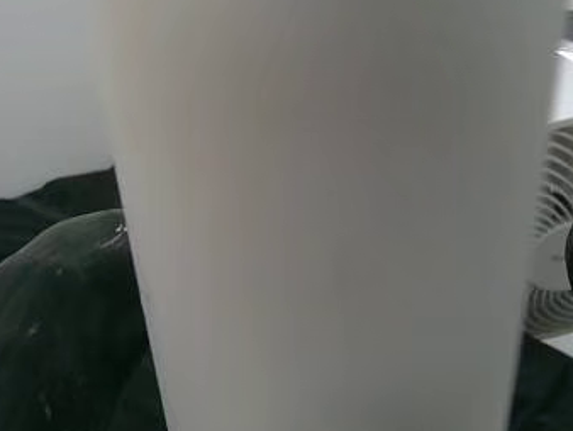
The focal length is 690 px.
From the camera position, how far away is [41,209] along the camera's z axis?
2.346 feet

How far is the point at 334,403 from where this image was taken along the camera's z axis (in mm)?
63

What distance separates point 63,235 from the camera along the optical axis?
81 millimetres

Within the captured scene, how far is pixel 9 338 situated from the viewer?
64 mm

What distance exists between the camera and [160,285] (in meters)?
0.067

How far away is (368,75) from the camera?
50 mm

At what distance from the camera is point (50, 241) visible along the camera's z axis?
0.259 ft

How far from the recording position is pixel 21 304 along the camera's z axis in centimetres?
6.7
